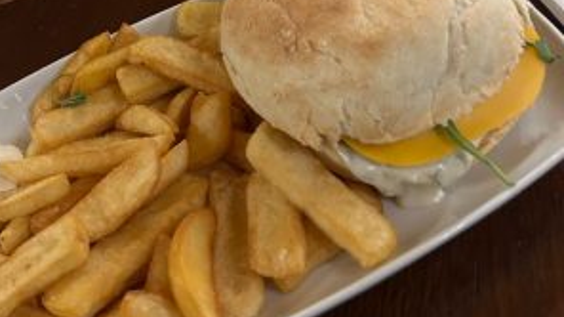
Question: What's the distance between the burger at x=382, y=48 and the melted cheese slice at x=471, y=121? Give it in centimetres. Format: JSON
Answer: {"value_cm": 4.8}

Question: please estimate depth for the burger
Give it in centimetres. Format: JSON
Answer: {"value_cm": 49.8}

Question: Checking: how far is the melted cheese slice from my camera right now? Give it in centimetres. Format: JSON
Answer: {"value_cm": 51.1}

